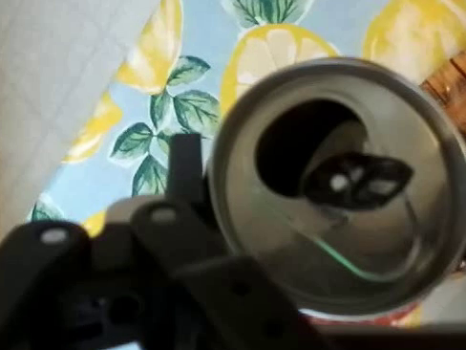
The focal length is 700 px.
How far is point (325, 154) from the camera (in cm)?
14.4
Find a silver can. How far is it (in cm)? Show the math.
Pixel: (332, 115)
Edges: (243, 95), (447, 275)
Span in pixels = sqrt((447 - 243)**2 + (275 - 95)**2) = 272 px
Physical span ~ 5.2 cm
Depth = focal length * physical span / span in pixels = 700 * 5.2 / 272 = 13.4 cm
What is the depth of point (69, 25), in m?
1.391
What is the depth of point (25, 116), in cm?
143.7
